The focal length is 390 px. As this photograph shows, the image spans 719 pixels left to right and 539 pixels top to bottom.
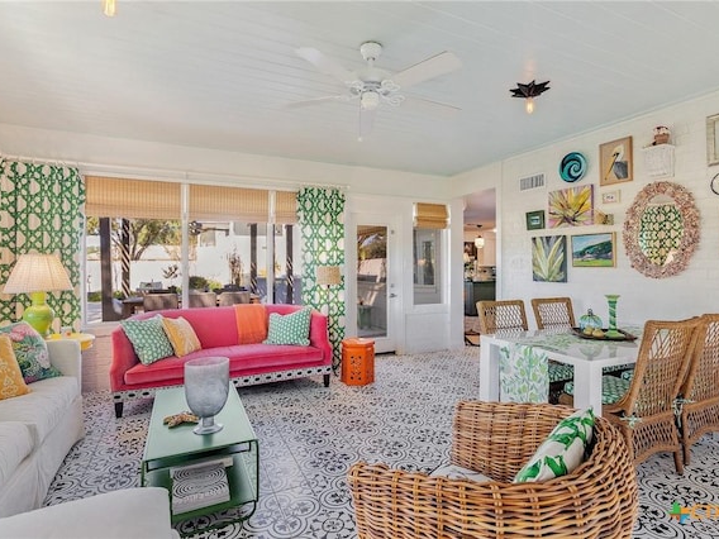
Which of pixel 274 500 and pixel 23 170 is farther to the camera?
pixel 23 170

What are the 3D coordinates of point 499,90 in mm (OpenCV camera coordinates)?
(1121, -1433, 3112)

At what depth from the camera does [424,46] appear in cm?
247

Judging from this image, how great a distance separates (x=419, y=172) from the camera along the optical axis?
19.3ft

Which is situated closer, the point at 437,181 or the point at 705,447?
the point at 705,447

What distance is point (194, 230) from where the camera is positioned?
4.84m

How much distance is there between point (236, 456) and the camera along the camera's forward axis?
246cm

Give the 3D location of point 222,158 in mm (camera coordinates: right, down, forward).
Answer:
(-1653, -1338, 4802)

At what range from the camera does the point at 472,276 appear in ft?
33.2

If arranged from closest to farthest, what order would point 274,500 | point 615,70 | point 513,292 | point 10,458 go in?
point 10,458 → point 274,500 → point 615,70 → point 513,292

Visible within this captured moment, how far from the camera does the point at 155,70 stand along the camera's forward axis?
2806 mm

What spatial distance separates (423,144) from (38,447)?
418 centimetres

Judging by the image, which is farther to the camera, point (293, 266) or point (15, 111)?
point (293, 266)

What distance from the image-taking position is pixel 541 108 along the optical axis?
3.48 m

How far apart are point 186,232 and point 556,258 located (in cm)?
430

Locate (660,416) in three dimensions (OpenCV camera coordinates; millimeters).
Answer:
(1843, 903, 2354)

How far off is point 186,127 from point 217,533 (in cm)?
353

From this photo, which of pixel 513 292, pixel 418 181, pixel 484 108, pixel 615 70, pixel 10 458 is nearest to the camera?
pixel 10 458

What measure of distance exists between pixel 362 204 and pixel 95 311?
3.49 m

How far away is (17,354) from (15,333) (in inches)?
6.7

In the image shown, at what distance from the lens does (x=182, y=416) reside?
2.36 metres

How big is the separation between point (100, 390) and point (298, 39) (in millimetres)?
3990

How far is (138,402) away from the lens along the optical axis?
3849 millimetres
